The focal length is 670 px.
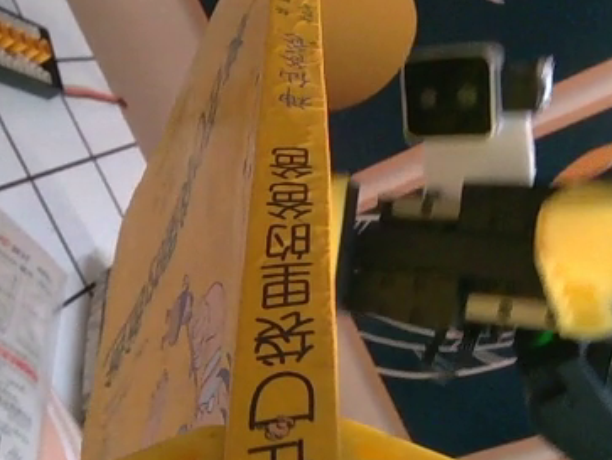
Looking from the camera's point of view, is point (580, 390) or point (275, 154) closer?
point (275, 154)

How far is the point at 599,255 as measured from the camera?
0.225 metres

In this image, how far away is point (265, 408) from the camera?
71mm

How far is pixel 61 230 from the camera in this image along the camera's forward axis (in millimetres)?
531

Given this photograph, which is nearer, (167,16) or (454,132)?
(454,132)

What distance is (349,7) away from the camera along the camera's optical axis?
70.0cm

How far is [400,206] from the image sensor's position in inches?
13.09

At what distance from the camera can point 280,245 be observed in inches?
3.41

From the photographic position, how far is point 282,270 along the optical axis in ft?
0.274

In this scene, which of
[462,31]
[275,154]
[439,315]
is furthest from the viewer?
[462,31]

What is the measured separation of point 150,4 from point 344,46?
0.225 meters

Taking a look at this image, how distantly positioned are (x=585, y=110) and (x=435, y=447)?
1.336 feet

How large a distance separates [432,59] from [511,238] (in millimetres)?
87

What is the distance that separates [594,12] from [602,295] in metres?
0.515

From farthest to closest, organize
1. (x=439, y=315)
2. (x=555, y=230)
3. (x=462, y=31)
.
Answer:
(x=462, y=31) > (x=439, y=315) > (x=555, y=230)

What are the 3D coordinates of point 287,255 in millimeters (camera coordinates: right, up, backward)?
(-2, -3, -85)

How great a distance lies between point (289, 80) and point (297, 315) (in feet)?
0.161

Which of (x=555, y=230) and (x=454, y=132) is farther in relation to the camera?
(x=454, y=132)

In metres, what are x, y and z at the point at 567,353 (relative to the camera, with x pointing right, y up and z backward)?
(0.134, -0.063, -0.354)

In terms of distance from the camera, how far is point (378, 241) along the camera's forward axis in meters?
0.328

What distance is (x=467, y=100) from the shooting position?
30.5cm

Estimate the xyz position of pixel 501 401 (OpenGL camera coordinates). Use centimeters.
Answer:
(21.5, -19.0, -76.1)

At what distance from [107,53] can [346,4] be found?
27.9cm
